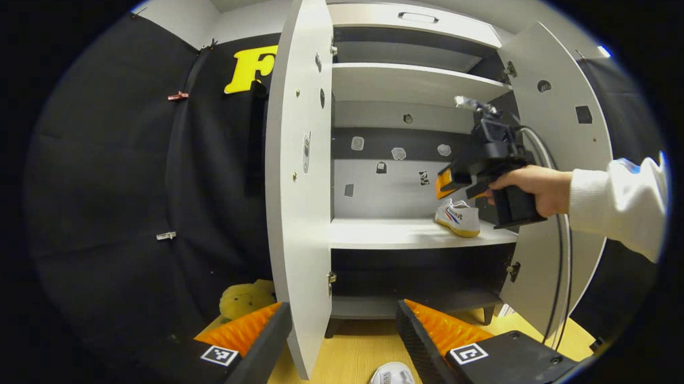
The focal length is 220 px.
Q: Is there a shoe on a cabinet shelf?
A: Yes, there is.
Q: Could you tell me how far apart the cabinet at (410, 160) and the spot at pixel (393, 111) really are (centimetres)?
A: Around 20.2 cm.
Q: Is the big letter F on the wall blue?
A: No, the letter F is yellow.
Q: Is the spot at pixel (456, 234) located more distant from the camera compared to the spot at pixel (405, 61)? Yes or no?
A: No.
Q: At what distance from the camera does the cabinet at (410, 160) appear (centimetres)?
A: Around 68.4 cm.
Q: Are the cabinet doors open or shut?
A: The cabinet doors are open.
